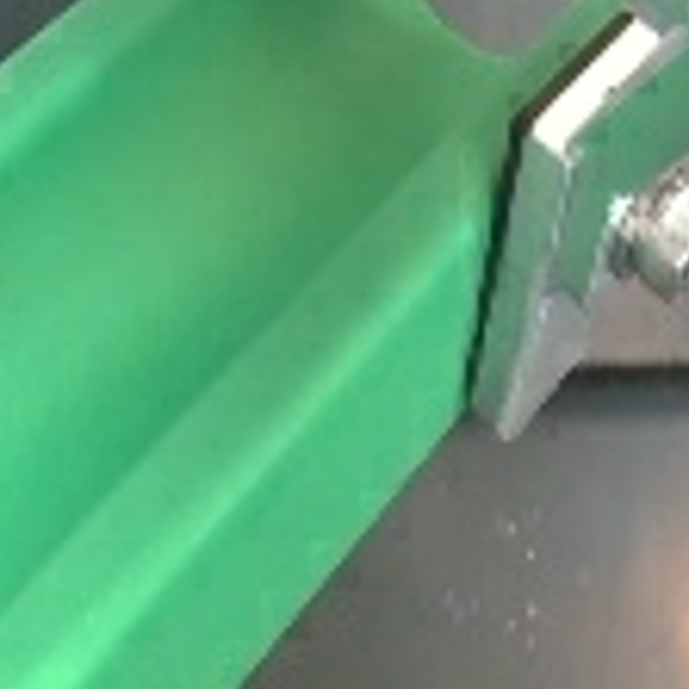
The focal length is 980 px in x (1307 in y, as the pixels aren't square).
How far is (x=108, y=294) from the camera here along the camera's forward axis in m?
0.142

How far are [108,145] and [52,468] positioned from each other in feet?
0.132

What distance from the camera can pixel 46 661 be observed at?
11.1 cm

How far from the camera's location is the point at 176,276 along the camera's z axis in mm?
146

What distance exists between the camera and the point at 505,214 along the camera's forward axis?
0.134m

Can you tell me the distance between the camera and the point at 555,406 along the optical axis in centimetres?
29.3

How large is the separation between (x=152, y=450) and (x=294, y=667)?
0.466 feet

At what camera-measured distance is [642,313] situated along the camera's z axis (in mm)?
286

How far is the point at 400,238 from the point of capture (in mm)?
131

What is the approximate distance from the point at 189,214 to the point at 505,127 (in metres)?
0.049

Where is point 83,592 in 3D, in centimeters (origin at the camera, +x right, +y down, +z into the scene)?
(-3.1, 2.2, 11.4)

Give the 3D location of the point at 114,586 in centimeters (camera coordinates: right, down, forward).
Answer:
(-2.8, 2.2, 11.5)

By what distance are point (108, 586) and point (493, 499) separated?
0.179 meters

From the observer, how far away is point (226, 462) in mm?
122

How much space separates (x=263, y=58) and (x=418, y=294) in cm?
4.9

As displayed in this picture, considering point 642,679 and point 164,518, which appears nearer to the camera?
point 164,518

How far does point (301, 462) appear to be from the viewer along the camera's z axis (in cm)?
12.8

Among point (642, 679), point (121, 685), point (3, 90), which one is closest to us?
point (121, 685)

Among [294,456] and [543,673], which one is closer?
[294,456]

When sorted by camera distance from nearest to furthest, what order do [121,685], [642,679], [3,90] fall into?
[121,685] → [3,90] → [642,679]

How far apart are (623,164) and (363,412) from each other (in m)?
0.041

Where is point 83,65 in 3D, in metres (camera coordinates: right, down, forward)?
(-0.040, -0.032, 0.149)
